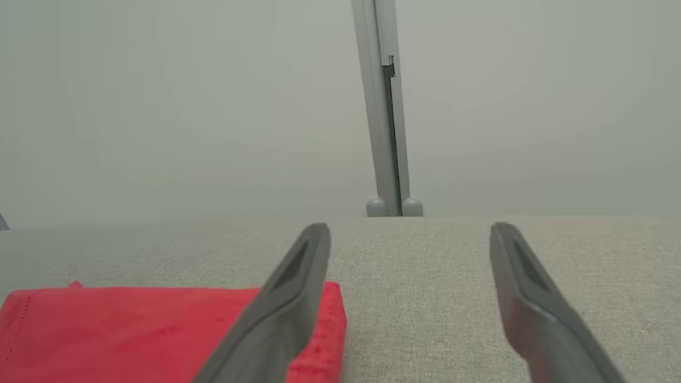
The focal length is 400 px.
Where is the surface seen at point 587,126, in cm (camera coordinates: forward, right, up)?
(59.7, 40.1, 10.7)

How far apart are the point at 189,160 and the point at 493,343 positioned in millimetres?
742

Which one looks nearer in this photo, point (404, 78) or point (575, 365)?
point (575, 365)

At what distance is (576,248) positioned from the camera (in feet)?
1.054

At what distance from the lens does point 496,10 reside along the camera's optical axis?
1.886 ft

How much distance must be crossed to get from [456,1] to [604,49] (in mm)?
236

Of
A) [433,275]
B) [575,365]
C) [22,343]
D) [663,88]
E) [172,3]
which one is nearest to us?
[575,365]

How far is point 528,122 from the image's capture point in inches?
24.54

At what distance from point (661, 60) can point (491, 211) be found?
0.356 meters

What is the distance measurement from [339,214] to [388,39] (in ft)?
1.118

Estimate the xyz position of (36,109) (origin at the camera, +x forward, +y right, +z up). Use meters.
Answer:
(0.895, -0.614, 0.167)

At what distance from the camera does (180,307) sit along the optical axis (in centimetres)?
23.5

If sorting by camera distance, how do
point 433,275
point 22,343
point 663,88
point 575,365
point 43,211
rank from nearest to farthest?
point 575,365, point 22,343, point 433,275, point 663,88, point 43,211

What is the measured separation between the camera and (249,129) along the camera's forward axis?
78.1 centimetres

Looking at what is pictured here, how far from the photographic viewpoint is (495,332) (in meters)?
0.242

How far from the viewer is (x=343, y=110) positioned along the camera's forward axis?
2.338 feet

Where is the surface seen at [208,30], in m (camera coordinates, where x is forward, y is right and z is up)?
(0.723, -0.223, 0.276)

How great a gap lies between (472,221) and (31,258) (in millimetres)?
475

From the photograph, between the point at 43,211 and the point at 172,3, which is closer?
the point at 172,3

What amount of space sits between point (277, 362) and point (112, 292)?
22.3 cm

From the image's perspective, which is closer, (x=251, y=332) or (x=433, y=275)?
(x=251, y=332)

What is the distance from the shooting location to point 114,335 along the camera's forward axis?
22.8cm

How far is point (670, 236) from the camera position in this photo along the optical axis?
32.1cm
